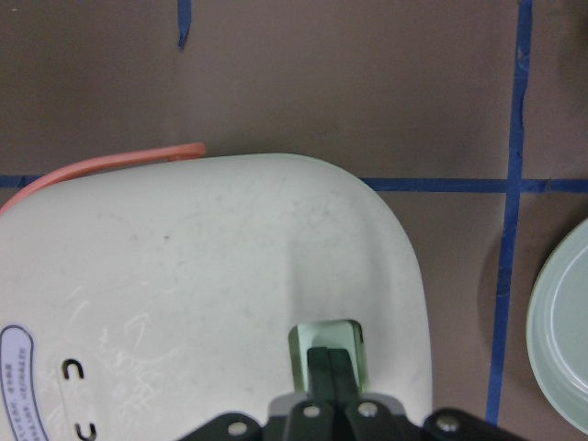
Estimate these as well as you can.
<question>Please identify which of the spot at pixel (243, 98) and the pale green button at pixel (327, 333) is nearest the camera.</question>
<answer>Going with the pale green button at pixel (327, 333).</answer>
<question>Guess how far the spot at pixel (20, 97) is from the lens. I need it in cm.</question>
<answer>Looks like 33.3 centimetres.</answer>
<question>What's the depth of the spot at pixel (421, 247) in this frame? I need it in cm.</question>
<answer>Maybe 32.8 centimetres.</answer>
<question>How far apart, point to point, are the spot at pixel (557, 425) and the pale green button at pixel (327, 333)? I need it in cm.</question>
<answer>My estimate is 30.7 centimetres.</answer>
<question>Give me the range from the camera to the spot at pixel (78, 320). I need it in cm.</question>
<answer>Depth: 15.3 centimetres.</answer>
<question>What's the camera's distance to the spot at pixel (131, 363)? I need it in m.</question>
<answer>0.153 metres.</answer>
